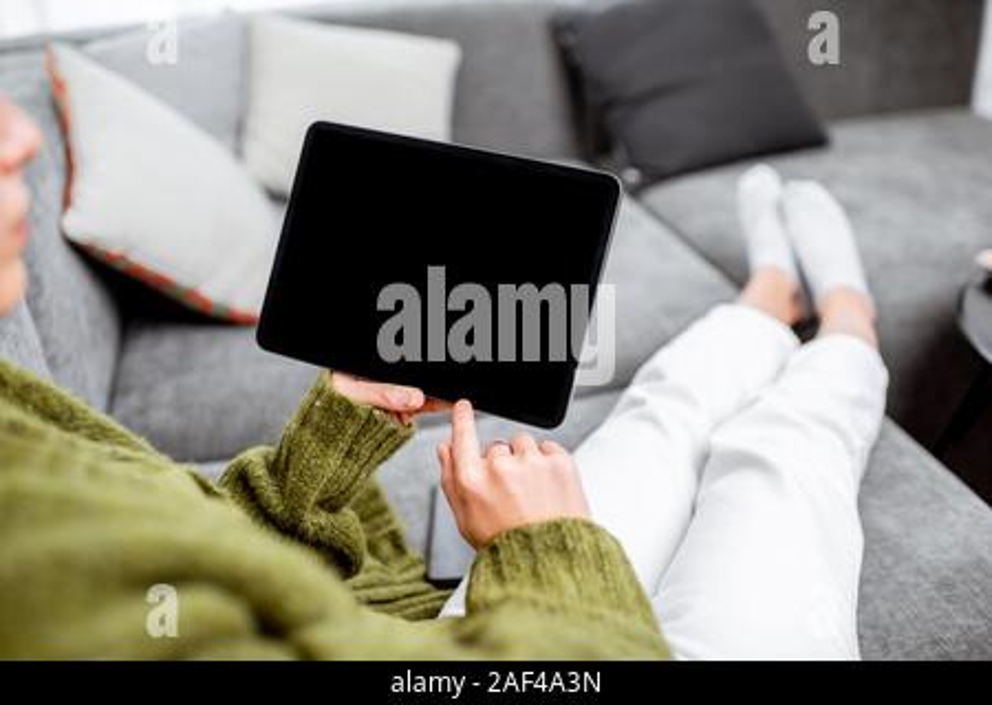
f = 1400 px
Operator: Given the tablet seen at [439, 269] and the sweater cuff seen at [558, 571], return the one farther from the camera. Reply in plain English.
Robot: For the tablet seen at [439, 269] versus the sweater cuff seen at [558, 571], the deeper object is the tablet.
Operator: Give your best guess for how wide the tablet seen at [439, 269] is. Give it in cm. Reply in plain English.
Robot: Width-wise, the tablet seen at [439, 269] comes in at 30.3 cm.
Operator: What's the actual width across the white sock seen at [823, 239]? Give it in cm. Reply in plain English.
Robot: The estimated width of the white sock seen at [823, 239] is 7.8 cm.
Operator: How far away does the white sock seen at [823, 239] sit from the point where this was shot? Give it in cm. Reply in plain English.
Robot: Measured from the camera, the white sock seen at [823, 239] is 183.3 cm away.
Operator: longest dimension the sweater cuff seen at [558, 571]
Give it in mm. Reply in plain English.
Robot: From one end to the other, the sweater cuff seen at [558, 571] is roughly 130 mm.
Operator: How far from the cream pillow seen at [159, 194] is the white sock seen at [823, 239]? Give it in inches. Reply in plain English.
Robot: The straight-line distance between the white sock seen at [823, 239] and the cream pillow seen at [159, 194] is 33.4 in.
